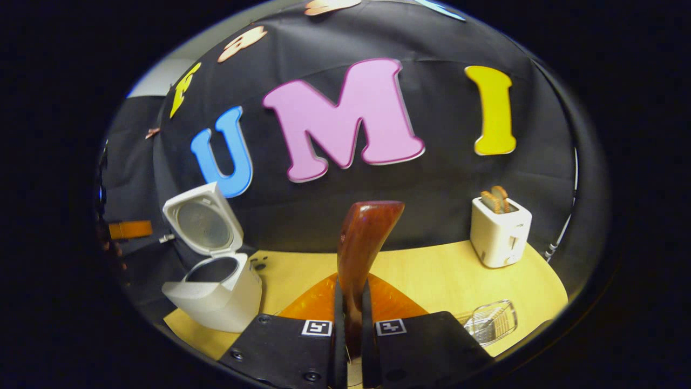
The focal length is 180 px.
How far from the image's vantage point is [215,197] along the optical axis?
0.327m

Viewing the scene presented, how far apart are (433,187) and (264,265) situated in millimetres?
694

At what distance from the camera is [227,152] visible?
0.427 metres

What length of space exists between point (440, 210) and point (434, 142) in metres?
0.233

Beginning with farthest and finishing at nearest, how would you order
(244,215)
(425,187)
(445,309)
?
(244,215) > (425,187) > (445,309)

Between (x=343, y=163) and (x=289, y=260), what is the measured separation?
477mm

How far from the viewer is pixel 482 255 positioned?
14.23 inches

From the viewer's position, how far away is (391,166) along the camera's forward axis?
1.378ft

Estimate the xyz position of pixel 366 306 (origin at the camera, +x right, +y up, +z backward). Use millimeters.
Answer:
(12, -74, -85)

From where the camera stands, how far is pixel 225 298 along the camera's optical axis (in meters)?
0.232

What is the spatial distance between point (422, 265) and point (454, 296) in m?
0.165

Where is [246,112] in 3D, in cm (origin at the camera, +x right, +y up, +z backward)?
(-27.5, 27.2, -36.4)

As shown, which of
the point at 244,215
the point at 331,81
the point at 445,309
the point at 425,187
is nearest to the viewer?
the point at 445,309

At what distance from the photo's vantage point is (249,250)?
658 millimetres

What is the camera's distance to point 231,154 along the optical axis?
42.4 cm

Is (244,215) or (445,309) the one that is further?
(244,215)

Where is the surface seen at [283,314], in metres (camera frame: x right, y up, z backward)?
(-0.036, -0.076, -0.074)

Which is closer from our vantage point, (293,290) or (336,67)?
(336,67)

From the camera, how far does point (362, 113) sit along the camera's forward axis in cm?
36.0

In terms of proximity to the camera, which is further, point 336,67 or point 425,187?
point 425,187

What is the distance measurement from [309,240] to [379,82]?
23.29 inches

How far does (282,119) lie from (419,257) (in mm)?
594

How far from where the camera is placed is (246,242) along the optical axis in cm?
62.3
